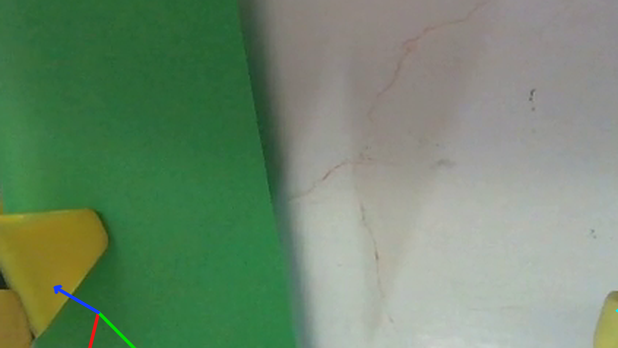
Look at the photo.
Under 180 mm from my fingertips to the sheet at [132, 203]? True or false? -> True
